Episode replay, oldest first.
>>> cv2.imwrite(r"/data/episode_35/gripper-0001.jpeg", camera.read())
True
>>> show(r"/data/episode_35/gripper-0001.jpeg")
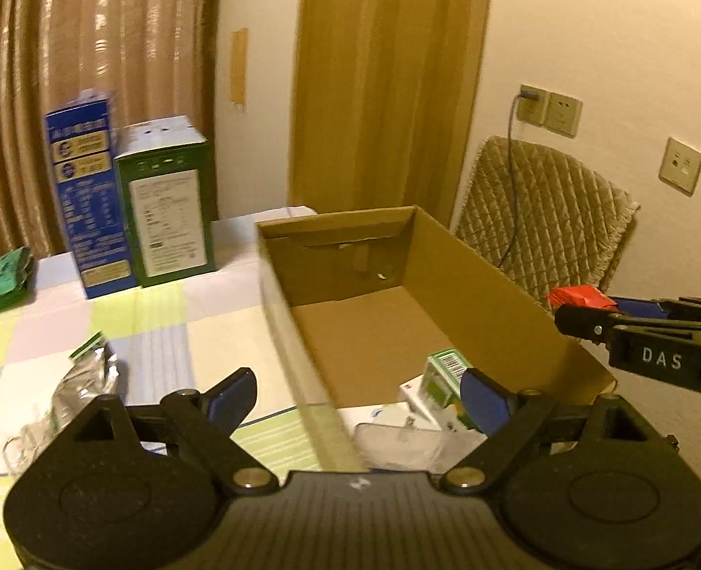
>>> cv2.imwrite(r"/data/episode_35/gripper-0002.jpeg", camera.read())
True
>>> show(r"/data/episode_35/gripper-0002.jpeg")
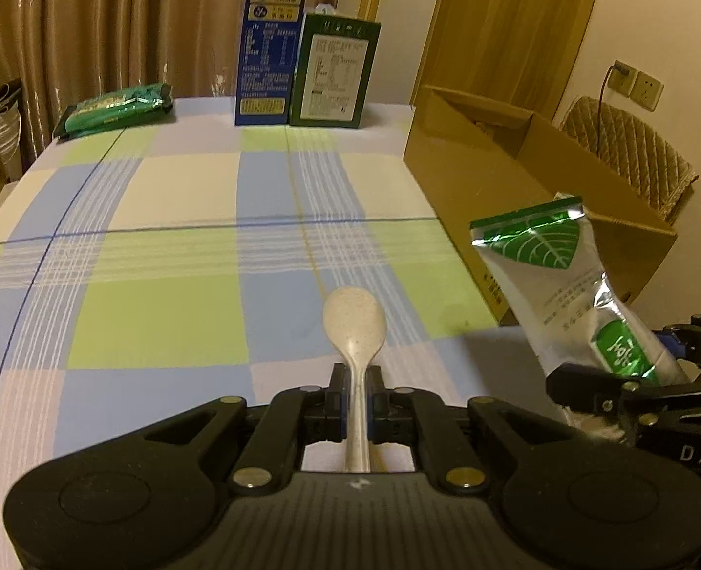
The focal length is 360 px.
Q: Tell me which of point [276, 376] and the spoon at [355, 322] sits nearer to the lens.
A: the spoon at [355, 322]
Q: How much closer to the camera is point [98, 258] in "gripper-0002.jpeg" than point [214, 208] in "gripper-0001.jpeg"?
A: 45.2 inches
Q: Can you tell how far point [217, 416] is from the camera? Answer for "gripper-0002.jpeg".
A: 3.2 inches
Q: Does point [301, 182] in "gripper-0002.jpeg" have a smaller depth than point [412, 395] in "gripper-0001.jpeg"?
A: no
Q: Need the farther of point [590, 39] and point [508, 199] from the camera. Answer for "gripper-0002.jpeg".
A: point [590, 39]
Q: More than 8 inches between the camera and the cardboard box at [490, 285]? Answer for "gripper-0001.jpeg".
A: yes
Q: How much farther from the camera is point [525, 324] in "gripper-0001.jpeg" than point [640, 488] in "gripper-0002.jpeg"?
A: 10.7 inches
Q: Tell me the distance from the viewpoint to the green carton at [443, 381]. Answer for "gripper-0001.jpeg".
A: 11.4 inches
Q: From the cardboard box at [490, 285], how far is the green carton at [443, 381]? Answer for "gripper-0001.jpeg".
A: 4.8 inches
